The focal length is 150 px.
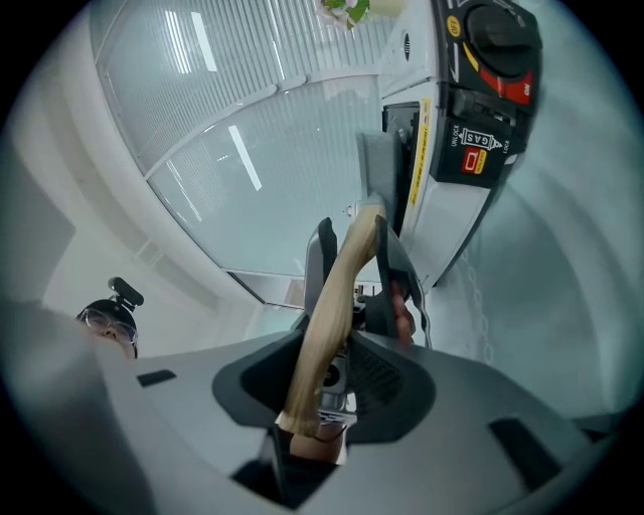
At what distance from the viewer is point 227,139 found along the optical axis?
483mm

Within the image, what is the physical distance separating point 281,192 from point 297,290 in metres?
2.142

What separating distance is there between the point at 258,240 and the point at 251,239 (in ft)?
0.189

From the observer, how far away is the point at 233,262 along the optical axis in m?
1.306

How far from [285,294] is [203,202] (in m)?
1.871

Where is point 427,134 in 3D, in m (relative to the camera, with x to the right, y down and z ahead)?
(0.068, -0.081, 0.072)

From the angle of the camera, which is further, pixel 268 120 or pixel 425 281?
pixel 268 120

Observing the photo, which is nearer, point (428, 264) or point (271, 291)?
point (428, 264)

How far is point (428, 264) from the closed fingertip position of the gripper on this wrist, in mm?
141

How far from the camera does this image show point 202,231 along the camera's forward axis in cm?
103.0

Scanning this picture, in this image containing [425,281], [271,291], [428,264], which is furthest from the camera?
[271,291]

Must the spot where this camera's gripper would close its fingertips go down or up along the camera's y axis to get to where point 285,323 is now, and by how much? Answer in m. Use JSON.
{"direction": "down", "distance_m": 0.890}

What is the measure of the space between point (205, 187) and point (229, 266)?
89.8 centimetres

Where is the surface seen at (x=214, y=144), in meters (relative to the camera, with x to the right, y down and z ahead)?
(-0.488, -0.507, 0.500)

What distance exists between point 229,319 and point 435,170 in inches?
118.86

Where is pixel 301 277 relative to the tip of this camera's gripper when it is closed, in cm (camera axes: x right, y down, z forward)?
(-17.7, 11.3, 113.4)

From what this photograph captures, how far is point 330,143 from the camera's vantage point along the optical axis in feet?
1.536

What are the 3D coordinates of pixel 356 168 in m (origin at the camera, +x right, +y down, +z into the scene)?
(0.127, -0.339, 0.525)

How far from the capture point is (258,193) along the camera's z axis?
2.268 feet

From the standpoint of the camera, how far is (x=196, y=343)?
1901 mm

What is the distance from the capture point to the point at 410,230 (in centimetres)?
13.1

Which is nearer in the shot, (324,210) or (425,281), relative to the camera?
(425,281)

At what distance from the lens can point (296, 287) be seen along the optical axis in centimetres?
263.0

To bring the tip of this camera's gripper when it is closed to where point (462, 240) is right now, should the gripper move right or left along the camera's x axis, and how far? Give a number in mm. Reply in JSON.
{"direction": "right", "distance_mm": 142}

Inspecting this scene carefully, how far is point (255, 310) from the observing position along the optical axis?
2.212 metres

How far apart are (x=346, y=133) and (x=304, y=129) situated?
149 millimetres

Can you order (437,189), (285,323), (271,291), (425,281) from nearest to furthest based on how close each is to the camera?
(437,189)
(425,281)
(285,323)
(271,291)
